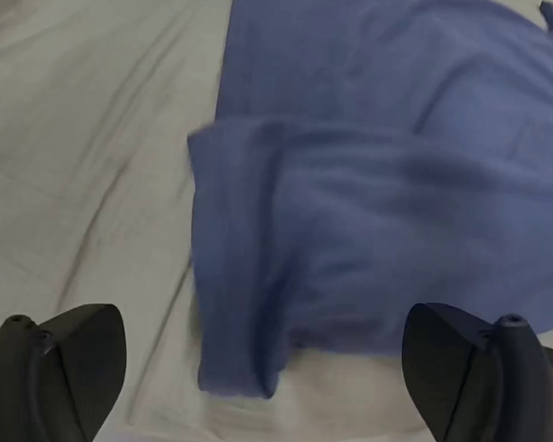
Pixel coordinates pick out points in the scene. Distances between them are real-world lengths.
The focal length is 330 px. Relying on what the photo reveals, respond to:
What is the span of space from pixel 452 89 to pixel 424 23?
8.4cm

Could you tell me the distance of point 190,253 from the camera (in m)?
0.15

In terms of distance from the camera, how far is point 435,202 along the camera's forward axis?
18.4 cm

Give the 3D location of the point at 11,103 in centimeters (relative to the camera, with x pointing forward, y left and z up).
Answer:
(16.1, 17.7, 7.0)

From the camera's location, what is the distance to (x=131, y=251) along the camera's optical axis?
149 mm

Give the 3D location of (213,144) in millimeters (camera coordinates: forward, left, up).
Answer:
(172, 34, 41)

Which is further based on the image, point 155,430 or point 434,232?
point 434,232

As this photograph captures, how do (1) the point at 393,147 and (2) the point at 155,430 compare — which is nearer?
(2) the point at 155,430

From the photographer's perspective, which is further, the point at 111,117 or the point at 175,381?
the point at 111,117

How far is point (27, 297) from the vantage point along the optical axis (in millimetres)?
131

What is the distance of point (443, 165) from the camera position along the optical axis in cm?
18.9

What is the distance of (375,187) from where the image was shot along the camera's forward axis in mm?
179

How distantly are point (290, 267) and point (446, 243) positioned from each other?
0.308 ft

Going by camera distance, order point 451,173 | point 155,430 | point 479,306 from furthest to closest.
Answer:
point 451,173
point 479,306
point 155,430

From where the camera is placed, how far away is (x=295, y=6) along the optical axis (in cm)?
22.5

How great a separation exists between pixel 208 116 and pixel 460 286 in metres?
0.17

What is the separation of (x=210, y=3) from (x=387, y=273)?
0.756 ft

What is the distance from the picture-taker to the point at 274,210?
164mm

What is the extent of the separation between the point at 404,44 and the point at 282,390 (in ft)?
0.85

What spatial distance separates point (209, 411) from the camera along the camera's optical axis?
0.437 feet

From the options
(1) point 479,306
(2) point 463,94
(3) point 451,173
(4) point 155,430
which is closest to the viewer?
(4) point 155,430

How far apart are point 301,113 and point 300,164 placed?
3.6 centimetres

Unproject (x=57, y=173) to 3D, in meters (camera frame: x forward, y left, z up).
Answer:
(0.154, 0.120, 0.022)
